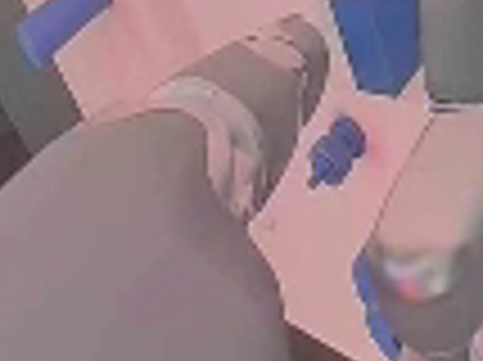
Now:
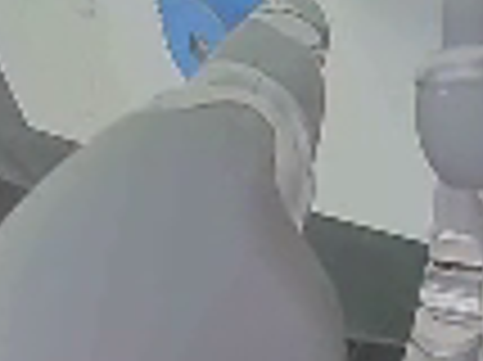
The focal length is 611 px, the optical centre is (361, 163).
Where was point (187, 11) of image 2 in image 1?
[391, 306]
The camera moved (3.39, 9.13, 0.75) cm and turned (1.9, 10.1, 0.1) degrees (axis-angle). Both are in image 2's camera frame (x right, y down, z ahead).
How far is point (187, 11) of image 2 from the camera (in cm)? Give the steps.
Match in image 1: (391, 306)
Lens distortion: too large to triangulate
Depth by eye: about 20.8 cm
